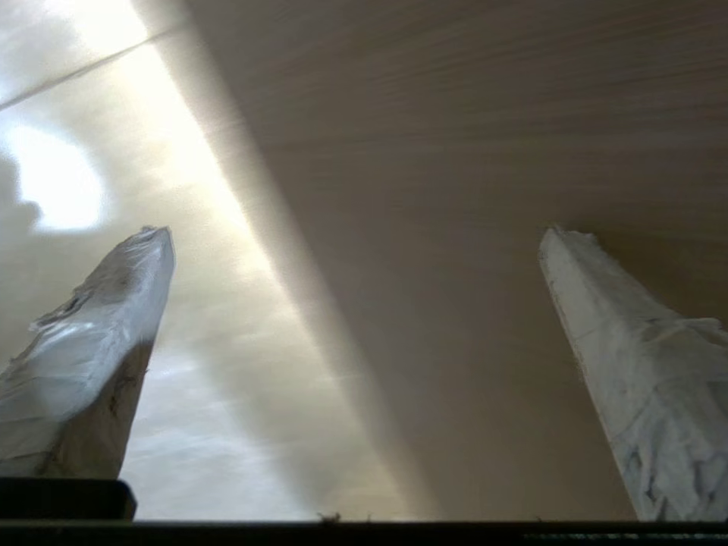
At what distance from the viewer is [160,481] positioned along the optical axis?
1.538 ft

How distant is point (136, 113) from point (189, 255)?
0.133m

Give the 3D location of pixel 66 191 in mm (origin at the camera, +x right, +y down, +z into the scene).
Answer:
(-248, -68, 383)

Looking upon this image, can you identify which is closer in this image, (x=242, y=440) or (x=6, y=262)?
(x=6, y=262)

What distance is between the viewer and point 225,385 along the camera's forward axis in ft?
1.614

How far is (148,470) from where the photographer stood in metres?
0.460

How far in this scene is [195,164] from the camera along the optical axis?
43.9 cm

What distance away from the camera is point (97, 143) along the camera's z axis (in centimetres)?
39.1

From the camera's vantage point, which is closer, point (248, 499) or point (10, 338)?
point (10, 338)

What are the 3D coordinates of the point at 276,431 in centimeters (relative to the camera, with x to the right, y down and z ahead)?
(-9.8, 17.6, 53.5)

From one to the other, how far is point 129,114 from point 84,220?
3.89 inches

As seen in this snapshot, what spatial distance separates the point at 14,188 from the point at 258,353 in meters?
0.268

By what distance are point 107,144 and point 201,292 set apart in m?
0.156

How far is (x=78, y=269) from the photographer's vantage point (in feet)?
1.306

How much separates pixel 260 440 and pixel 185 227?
24.7 cm

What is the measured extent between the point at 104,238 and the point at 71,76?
135mm

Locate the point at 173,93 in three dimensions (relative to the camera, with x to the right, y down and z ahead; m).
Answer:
(-0.170, -0.160, 0.419)

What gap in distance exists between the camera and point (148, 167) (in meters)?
0.416

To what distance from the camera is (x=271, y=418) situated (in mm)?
530

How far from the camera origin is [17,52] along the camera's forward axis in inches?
13.84
